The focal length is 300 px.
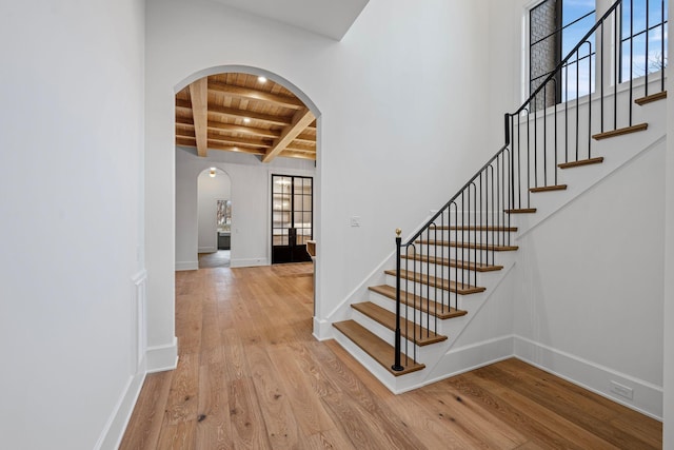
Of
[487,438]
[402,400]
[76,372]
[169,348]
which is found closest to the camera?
[76,372]

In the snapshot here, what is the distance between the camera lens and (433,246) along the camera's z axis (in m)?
3.50

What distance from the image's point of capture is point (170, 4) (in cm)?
250

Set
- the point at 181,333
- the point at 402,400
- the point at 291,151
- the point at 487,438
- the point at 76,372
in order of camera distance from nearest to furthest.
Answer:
1. the point at 76,372
2. the point at 487,438
3. the point at 402,400
4. the point at 181,333
5. the point at 291,151

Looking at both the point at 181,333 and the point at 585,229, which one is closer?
the point at 585,229

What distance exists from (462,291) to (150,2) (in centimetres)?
352

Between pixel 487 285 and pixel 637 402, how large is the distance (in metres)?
1.16

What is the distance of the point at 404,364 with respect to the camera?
89.1 inches

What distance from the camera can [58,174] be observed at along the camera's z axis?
1072 mm

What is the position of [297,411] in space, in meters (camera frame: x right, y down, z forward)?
(-0.26, 1.22, 1.94)

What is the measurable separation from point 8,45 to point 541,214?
3.37 m

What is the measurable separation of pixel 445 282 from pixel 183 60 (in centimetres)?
304

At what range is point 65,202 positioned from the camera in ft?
3.69

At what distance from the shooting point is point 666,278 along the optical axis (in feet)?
3.53

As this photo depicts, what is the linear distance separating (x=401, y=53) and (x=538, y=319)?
325 centimetres

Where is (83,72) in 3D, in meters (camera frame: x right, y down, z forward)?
(-1.11, -0.67, 1.29)

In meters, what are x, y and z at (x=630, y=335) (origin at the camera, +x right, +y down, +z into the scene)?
(2.09, 0.79, 2.11)

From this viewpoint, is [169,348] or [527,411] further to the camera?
[169,348]

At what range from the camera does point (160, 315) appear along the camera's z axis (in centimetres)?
245

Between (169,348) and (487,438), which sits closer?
(487,438)

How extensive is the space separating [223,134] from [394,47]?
171 inches

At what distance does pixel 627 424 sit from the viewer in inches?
73.4

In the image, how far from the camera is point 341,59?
3.23 m
